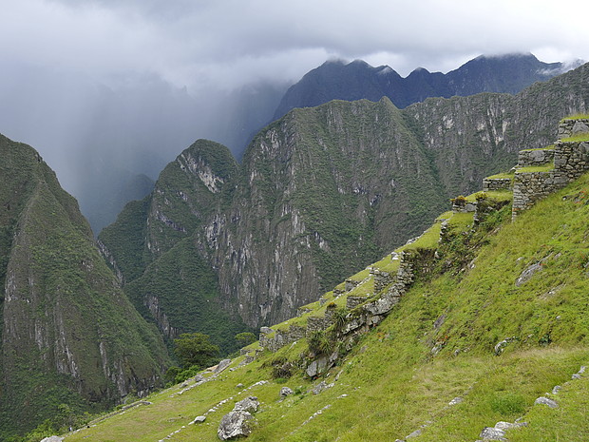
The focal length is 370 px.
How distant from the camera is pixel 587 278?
24.7 feet

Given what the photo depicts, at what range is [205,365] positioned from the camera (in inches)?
2434

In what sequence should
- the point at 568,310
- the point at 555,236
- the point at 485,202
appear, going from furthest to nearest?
the point at 485,202 > the point at 555,236 > the point at 568,310

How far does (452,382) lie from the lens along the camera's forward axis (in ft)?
25.7

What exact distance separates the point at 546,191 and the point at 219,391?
21713mm

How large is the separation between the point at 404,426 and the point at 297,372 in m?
11.5

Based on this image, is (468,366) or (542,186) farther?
(542,186)

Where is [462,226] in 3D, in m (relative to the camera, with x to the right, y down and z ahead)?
(6.67, 0.23, 14.79)

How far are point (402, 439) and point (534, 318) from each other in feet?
12.6

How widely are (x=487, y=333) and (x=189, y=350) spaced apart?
61862 millimetres

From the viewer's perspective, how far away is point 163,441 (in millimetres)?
16508

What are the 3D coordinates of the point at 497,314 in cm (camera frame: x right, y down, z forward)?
(491, 226, 898)

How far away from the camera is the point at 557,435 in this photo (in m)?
4.76

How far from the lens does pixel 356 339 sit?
49.9 feet

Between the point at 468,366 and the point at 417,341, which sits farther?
the point at 417,341

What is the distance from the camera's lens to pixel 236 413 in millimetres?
14532

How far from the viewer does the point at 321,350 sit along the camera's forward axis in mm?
16588

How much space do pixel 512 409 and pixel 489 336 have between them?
2926 mm

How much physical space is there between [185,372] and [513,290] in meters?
54.9

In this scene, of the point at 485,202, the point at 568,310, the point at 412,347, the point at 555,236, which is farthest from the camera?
the point at 485,202

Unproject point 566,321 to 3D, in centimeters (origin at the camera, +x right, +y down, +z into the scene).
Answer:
(528, 196, 718)

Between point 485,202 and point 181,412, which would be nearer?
point 485,202

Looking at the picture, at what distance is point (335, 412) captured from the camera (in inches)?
413
